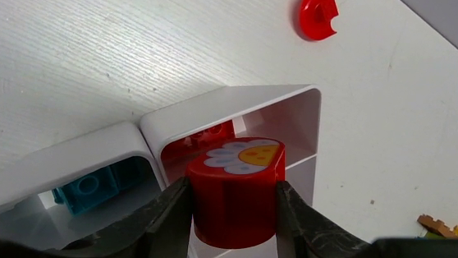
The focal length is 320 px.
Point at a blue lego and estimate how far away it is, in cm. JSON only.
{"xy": [103, 184], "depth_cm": 20.8}
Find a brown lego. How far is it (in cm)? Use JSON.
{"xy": [438, 228], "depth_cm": 40.9}
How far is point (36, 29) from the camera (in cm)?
23.2
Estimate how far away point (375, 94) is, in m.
0.36
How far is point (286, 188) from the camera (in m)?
0.13
